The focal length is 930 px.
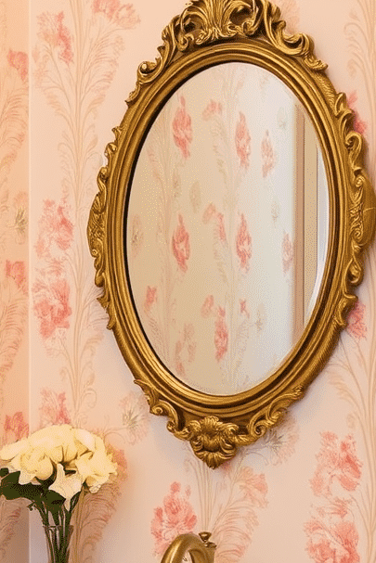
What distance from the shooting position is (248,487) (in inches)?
62.0

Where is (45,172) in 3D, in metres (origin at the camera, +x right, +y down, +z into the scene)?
(-0.28, -0.21, 1.86)

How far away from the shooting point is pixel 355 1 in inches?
61.1

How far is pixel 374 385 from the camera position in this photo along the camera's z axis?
1.48 meters

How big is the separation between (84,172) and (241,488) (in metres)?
0.67

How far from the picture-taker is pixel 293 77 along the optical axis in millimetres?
1570

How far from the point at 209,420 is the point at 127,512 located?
0.86ft

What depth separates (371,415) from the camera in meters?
1.48

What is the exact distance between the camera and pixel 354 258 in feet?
4.89

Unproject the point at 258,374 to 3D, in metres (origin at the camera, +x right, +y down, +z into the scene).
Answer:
(0.12, 0.16, 1.57)

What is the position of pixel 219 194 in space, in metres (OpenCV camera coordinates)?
(0.05, -0.15, 1.65)

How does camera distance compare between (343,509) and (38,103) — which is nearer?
(343,509)

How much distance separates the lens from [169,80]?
1.69 meters

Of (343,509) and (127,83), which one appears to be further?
(127,83)

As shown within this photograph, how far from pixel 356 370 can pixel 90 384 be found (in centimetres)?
52

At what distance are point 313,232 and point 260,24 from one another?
13.9 inches

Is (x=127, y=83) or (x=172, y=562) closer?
(x=172, y=562)

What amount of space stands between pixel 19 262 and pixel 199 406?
48 cm

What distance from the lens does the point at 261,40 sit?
1.61 m

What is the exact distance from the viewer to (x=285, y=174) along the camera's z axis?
5.20 ft

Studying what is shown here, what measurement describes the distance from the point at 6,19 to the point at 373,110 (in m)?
0.74
